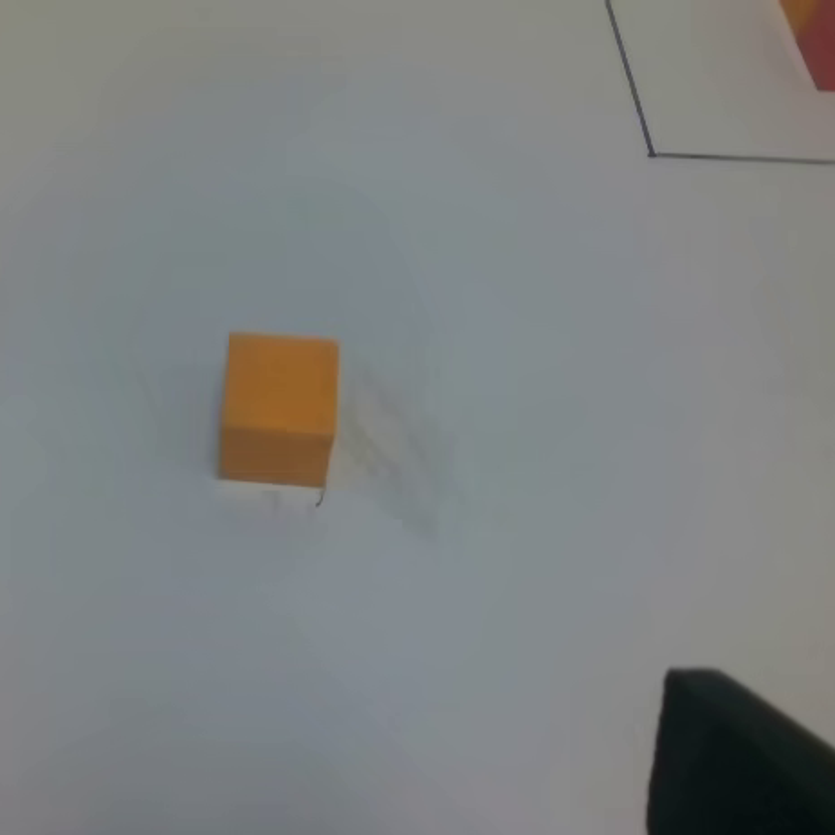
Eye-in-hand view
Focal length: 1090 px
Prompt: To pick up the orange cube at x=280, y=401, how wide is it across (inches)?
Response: 1.4 inches.

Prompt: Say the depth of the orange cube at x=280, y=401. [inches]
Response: 14.2 inches.

